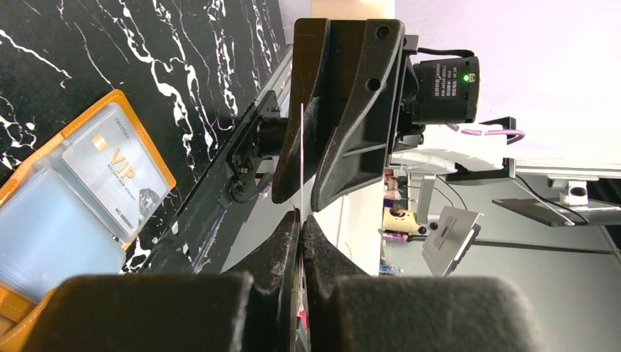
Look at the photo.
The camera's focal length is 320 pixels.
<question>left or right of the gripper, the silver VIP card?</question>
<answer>Left, I think.</answer>
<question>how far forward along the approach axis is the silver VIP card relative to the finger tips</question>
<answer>Looks like 7.5 centimeters.</answer>
